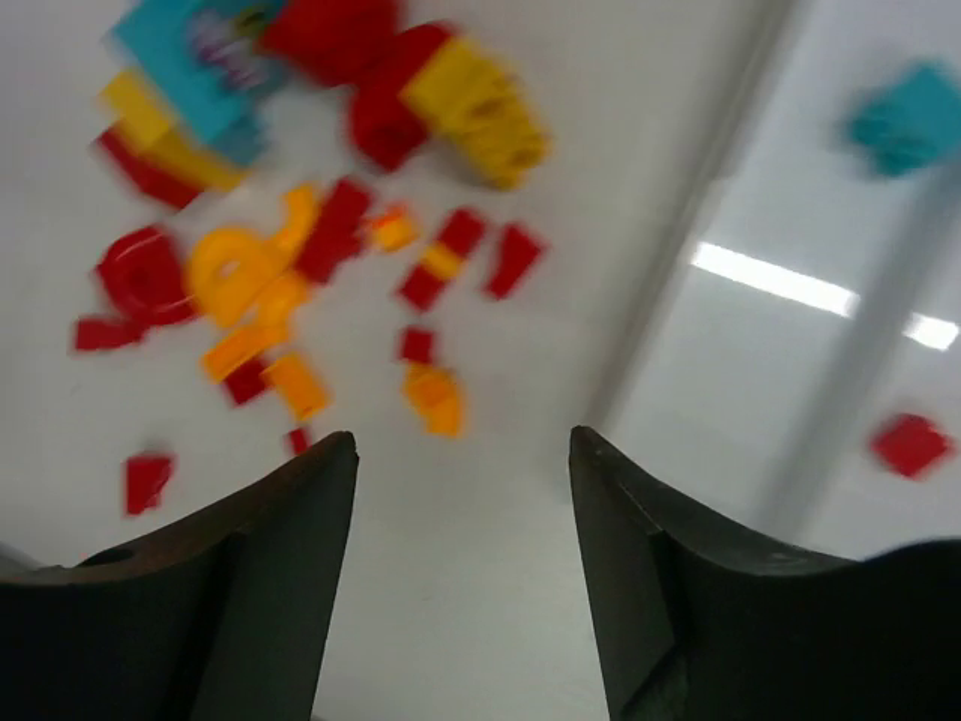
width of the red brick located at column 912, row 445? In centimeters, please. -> Around 2 cm.
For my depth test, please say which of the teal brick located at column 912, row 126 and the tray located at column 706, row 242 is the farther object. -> The tray.
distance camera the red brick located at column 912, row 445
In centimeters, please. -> Around 23 cm.
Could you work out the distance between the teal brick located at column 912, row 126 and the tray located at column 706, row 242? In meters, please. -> Around 0.08 m.
